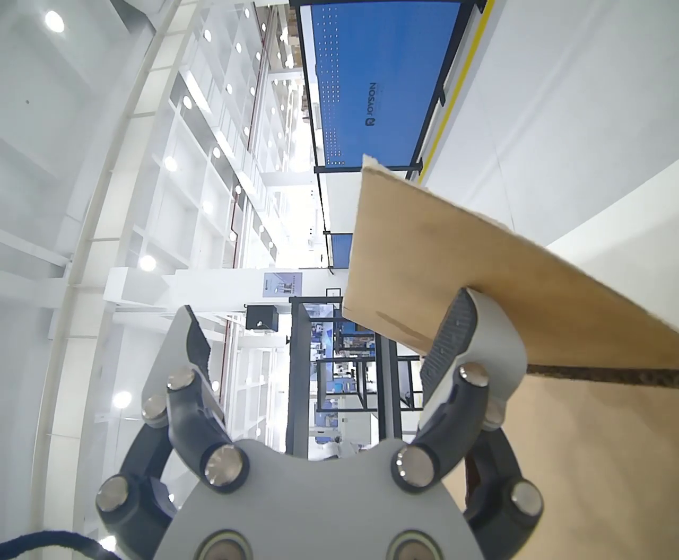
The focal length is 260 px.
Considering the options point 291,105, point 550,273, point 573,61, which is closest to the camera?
point 550,273

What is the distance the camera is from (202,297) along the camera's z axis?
3361 mm

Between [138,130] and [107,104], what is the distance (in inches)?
19.44

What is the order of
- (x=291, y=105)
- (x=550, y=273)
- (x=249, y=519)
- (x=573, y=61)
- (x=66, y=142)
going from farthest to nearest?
(x=291, y=105)
(x=66, y=142)
(x=573, y=61)
(x=550, y=273)
(x=249, y=519)

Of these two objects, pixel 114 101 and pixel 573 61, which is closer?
pixel 573 61

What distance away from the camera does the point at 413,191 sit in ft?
0.257

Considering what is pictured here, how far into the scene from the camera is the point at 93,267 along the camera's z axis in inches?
112.15

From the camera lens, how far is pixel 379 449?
61mm

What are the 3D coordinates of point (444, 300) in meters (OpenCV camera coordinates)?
(0.055, 0.010, 0.123)

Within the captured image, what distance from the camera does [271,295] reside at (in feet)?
10.920

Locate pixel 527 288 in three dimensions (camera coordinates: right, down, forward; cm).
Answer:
(7.3, 0.3, 9.1)

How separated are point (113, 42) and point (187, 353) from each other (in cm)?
507.2

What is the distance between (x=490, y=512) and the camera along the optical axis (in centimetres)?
6.2

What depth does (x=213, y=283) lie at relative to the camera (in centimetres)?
340.2

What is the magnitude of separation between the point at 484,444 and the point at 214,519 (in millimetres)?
75

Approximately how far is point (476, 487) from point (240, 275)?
355.7 cm

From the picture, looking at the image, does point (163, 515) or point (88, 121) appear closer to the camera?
point (163, 515)

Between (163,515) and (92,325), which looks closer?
(163,515)

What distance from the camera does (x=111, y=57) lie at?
2.962 meters

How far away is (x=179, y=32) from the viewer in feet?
11.435

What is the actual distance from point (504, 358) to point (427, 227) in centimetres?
4.8

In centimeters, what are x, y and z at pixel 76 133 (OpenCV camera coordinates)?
(-293.1, -172.0, 274.0)

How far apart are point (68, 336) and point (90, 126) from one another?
2497mm
